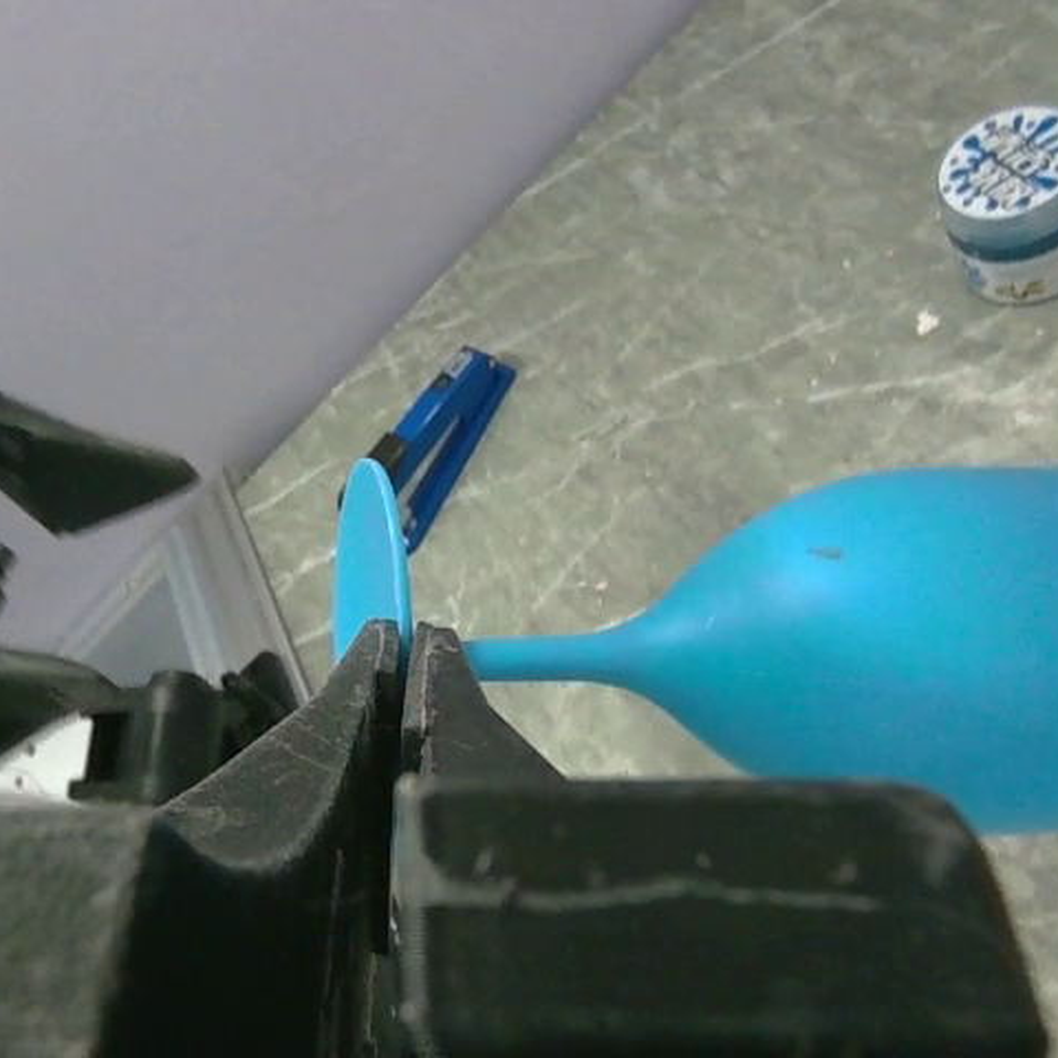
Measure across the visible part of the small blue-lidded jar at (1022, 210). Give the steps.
Actual size ≈ 8.8 cm
Edges: (1009, 110), (1035, 300)
Size in the image = √((1035 − 1009)² + (300 − 110)²) = 192 px
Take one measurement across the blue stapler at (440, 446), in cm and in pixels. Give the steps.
Actual size ≈ 5.4 cm
Edges: (399, 422), (466, 462)
Size in the image = √((466 − 399)² + (462 − 422)²) = 78 px
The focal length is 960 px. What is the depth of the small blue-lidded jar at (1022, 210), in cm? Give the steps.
Distance from the camera = focal length × actual size ÷ size in the image = 960 × 8.8 ÷ 192 = 44.0 cm
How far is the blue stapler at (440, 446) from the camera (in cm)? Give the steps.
Distance from the camera = focal length × actual size ÷ size in the image = 960 × 5.4 ÷ 78 = 66.5 cm
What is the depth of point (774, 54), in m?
0.63
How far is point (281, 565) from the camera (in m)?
0.74
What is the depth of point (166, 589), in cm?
82.0
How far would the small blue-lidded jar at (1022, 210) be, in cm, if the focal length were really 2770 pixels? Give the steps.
Distance from the camera = focal length × actual size ÷ size in the image = 2770 × 8.8 ÷ 192 = 127.0 cm
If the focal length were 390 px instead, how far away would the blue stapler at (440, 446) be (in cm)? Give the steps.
Distance from the camera = focal length × actual size ÷ size in the image = 390 × 5.4 ÷ 78 = 27.0 cm
